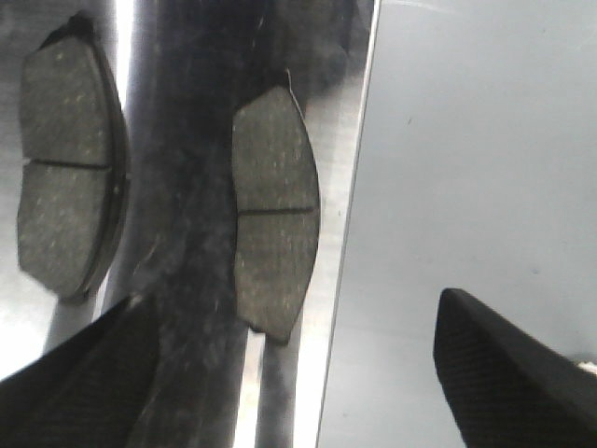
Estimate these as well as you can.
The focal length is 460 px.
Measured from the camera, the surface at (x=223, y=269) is 0.203 metres away.
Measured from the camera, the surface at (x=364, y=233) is 0.929 metres away.
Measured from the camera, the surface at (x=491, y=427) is 0.084 metres away.
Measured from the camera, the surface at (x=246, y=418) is 0.215 metres away.
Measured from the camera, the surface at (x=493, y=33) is 0.918 metres away.
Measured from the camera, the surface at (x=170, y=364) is 0.210 metres away.
